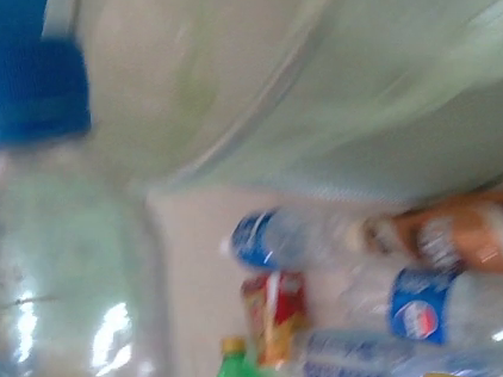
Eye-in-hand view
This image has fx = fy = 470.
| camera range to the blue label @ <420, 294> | 34.5cm |
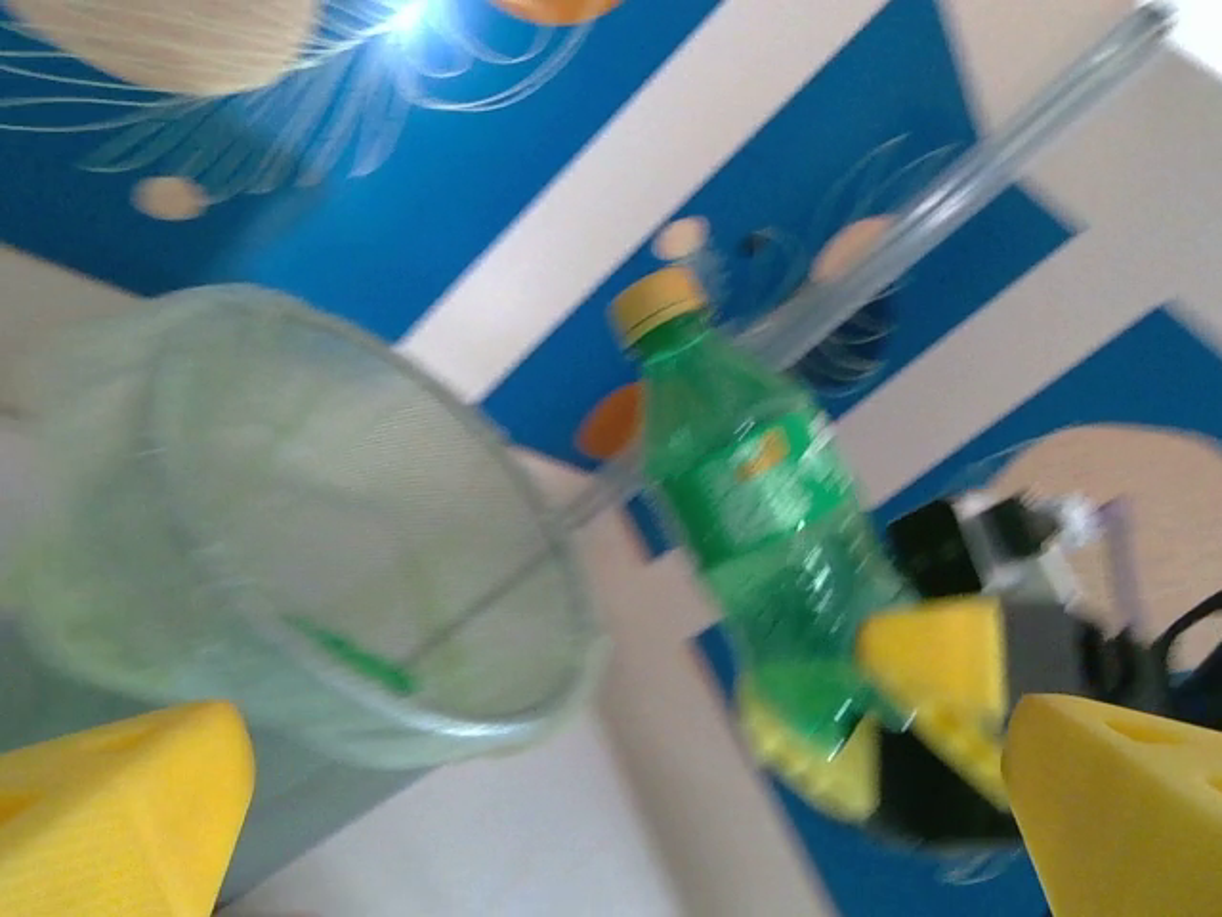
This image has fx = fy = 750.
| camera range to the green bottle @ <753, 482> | 22.1cm |
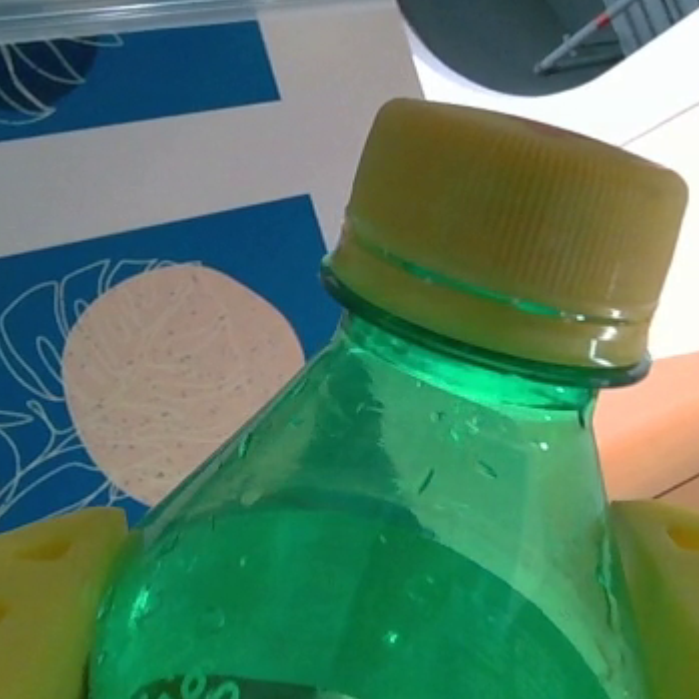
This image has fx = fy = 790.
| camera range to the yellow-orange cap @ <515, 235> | 7.4cm |
